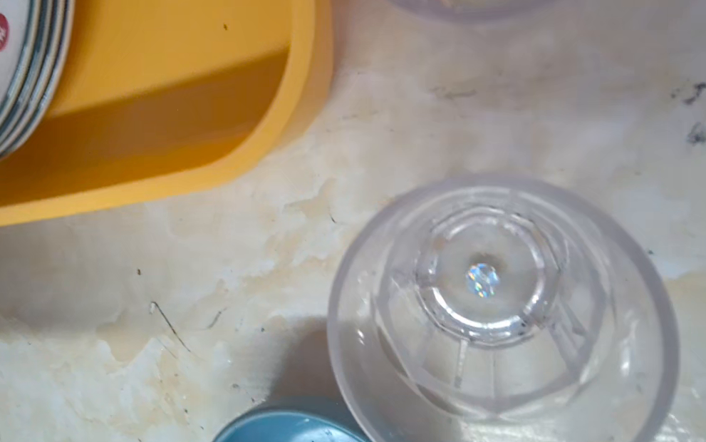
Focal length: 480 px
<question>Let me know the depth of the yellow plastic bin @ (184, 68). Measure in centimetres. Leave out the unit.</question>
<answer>24.0</answer>
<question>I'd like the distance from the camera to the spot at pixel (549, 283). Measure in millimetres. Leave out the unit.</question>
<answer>209</answer>
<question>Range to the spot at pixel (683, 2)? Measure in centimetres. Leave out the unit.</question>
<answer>19.0</answer>
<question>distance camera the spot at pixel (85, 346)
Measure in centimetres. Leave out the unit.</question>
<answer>28.4</answer>
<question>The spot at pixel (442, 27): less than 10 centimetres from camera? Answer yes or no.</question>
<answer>no</answer>
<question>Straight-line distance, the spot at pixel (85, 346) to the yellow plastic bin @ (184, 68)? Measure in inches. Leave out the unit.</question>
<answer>6.9</answer>
